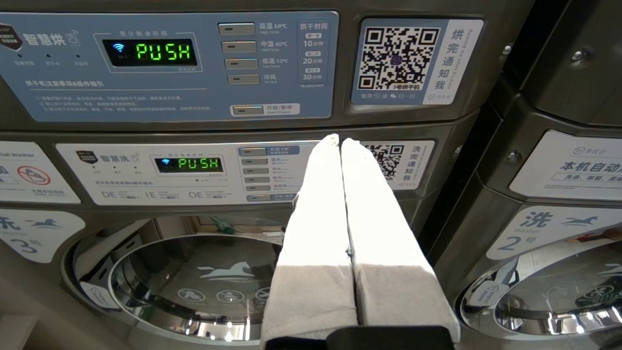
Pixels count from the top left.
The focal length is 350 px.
depth of the point at column 419, row 226
0.558 m
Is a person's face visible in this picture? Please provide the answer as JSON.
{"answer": "no"}
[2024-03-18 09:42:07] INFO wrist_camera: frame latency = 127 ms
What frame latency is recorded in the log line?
The recorded frame latency is 127 ms.
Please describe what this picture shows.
The picture shows a pale two-fingered gripper in front of grey laundry machines with round doors, control panels, lit displays and QR codes.
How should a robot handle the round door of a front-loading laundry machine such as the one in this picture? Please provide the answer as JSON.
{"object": "round machine door", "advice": ["Confirm that the machine is not running before opening the door.", "Grip the door at its handle or rim and swing it gently along its hinge.", "Do not force the door if it is locked."]}
